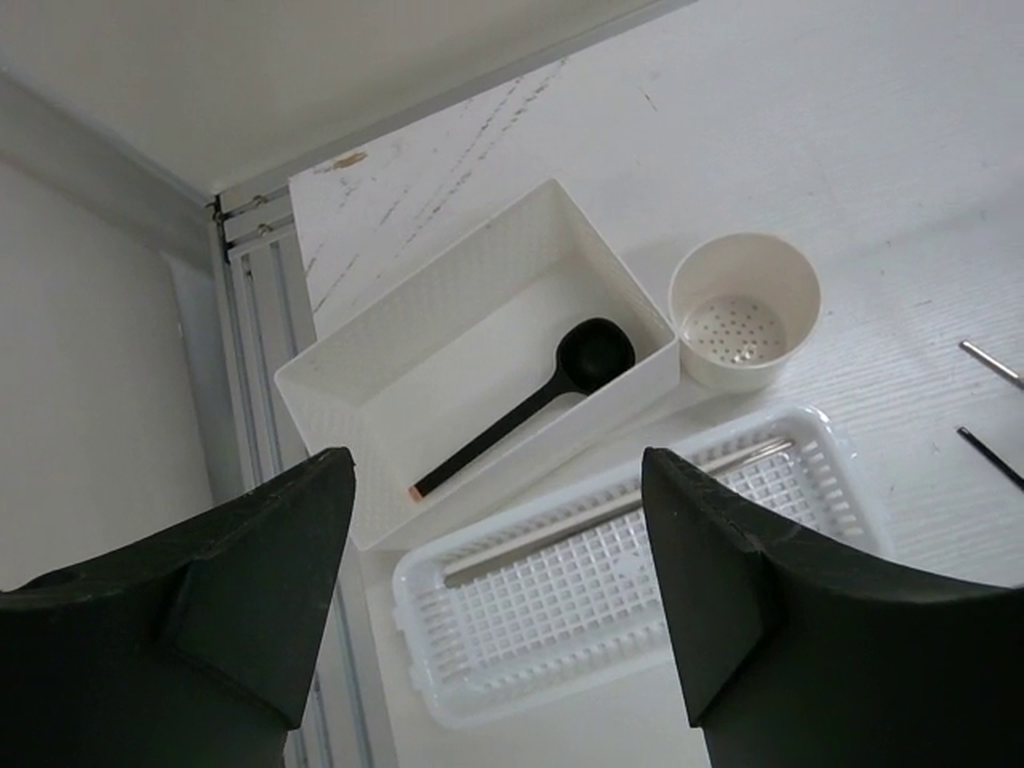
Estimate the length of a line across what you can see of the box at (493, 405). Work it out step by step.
Physical span ≈ 14.1 cm
Opposite edges: (407, 280), (541, 475)
Apparent span = sqrt((541 - 407)^2 + (475 - 280)^2) = 237 px
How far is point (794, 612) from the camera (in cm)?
6.6
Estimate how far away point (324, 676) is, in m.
0.43
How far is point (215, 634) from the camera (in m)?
0.08
